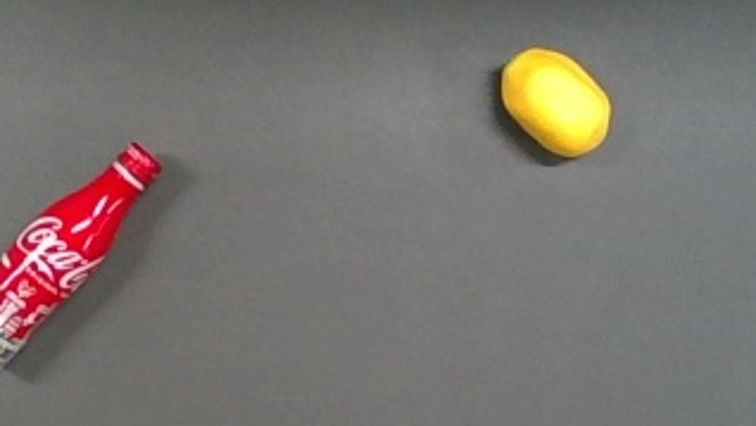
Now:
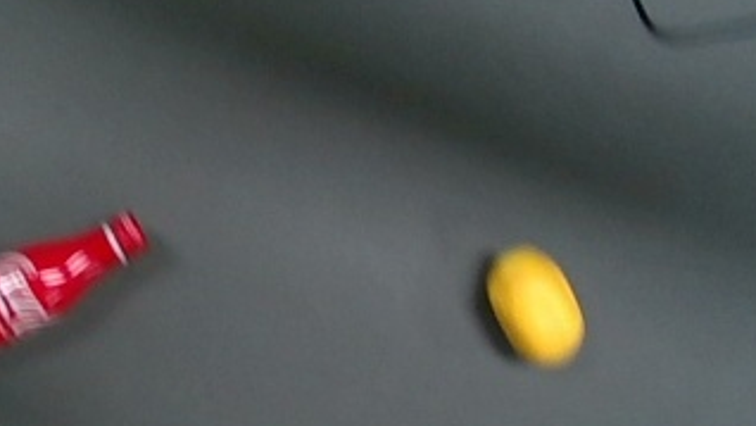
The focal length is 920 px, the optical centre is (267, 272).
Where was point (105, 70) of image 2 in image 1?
[68, 18]
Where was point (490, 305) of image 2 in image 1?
[512, 117]
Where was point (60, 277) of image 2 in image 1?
[89, 223]
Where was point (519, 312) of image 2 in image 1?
[542, 114]
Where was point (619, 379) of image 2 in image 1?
[667, 147]
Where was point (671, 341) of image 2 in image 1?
[709, 91]
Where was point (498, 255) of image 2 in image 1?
[505, 65]
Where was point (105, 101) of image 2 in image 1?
[78, 47]
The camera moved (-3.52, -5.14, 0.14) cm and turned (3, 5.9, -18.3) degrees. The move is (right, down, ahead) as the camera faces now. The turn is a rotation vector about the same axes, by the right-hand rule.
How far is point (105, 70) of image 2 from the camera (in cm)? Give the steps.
In image 1: (68, 18)
Lens distortion: small
Corrected for the turn = (68, 18) rotated by (-3, -5.9, 18.3) degrees = (56, -2)
Disparity in y = -2 - 70 = -72 px
Pixels from centre = -2 - 272 = -274 px
Depth = (focal length * move down - pixels from centre * move ahead) / disparity = (920 * (-5.14) - (-274) * 0.14) / (-72) = (-4728.8 - (-38.36)) / (-72) = -4690.44 / (-72) = 65.1 cm
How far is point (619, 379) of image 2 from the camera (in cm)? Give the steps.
In image 1: (667, 147)
Lens distortion: small
Corrected for the turn = (667, 147) rotated by (-3, -5.9, 18.3) degrees = (570, 310)
Disparity in y = 310 - 379 = -69 px
Pixels from centre = 310 - 272 = 38 px
Depth = (focal length * move down - pixels from centre * move ahead) / disparity = (920 * (-5.14) - 38 * 0.14) / (-69) = (-4728.8 - 5.32) / (-69) = -4734.12 / (-69) = 68.6 cm
